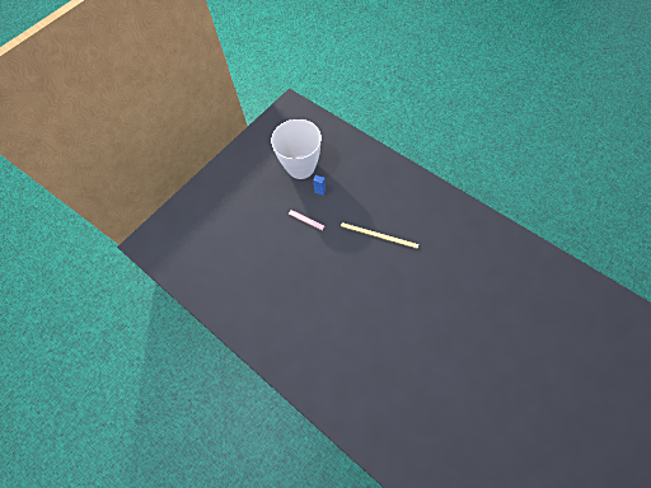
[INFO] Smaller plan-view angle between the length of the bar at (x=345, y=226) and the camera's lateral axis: 19 deg
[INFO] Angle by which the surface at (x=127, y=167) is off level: 90 deg
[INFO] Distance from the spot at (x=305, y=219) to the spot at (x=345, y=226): 8.4 cm
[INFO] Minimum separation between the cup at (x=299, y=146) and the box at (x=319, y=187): 2.1 cm
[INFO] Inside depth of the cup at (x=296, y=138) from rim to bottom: 9.6 cm
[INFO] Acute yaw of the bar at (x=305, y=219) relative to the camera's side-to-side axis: 29 deg
